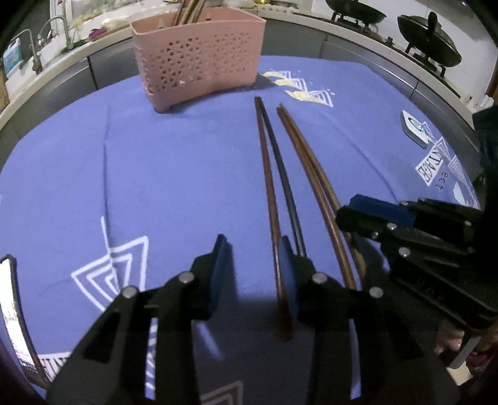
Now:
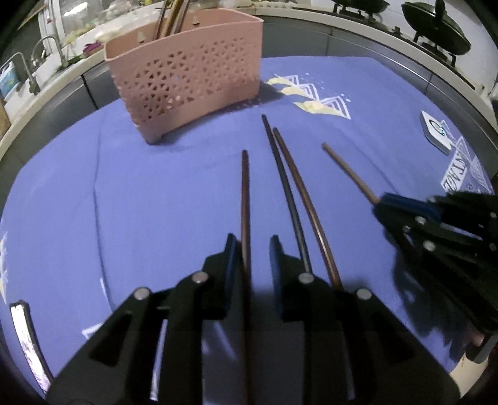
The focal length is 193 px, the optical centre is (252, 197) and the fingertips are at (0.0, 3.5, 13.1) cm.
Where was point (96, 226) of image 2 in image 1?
[103, 185]
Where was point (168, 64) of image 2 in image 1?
[186, 46]
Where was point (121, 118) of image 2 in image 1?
[131, 93]
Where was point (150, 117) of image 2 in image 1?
[164, 88]
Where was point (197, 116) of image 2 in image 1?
[202, 93]
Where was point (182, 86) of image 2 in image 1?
[194, 66]
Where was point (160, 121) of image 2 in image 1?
[171, 93]
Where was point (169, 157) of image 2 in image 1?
[176, 124]
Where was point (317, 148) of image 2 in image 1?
[304, 127]
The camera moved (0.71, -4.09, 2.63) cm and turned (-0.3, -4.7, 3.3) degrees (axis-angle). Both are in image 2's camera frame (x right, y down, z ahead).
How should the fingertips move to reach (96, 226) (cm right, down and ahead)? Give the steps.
Match in image 1: (103, 185)
Lens distortion: too large to triangulate
Estimated depth ≈ 13.0 cm
Right of the camera ≈ -14.2 cm
Down from the camera ≈ 2.6 cm
From the fingertips = (right, down, depth) - fingertips = (-14.2, 2.6, 13.0) - (0.0, 3.5, 13.1) = (-14.2, -0.9, -0.1) cm
Would the fingertips close on that exact spot? no
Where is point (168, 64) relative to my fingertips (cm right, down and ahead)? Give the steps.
Match in image 1: (186, 46)
Lens distortion: too large to triangulate
Estimated depth ≈ 12.9 cm
Right of the camera ≈ -7.4 cm
Down from the camera ≈ -11.8 cm
From the fingertips = (right, down, depth) - fingertips = (-7.4, -11.8, 12.9) - (0.0, 3.5, 13.1) = (-7.4, -15.3, -0.2) cm
Would the fingertips close on that exact spot? no
